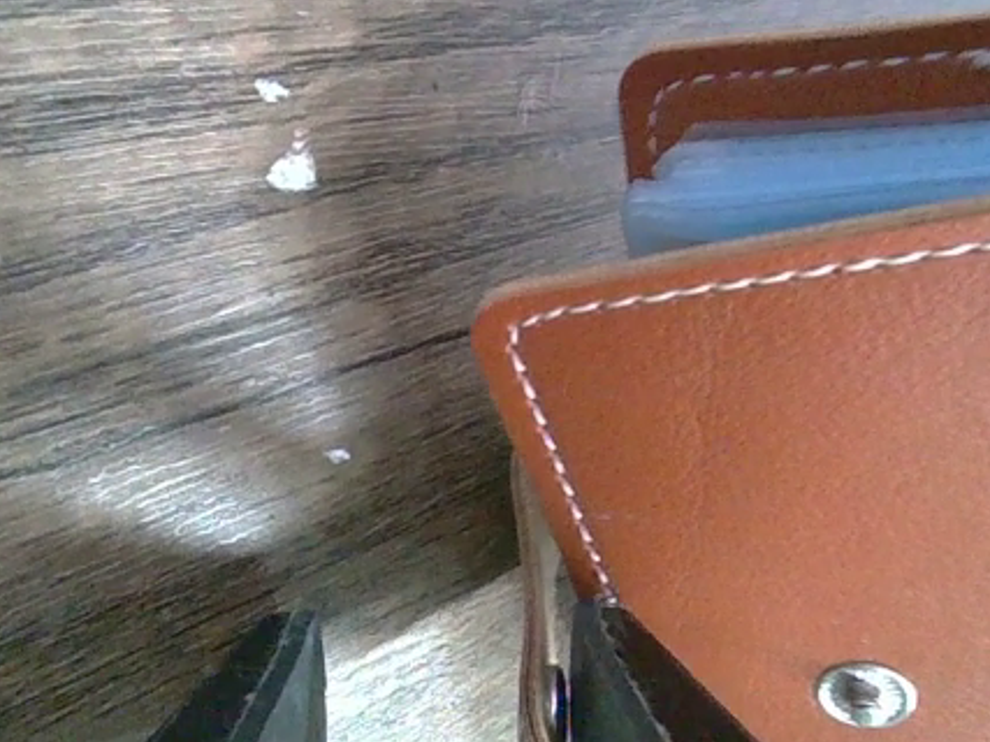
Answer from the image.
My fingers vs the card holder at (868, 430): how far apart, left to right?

3.3 cm to the right

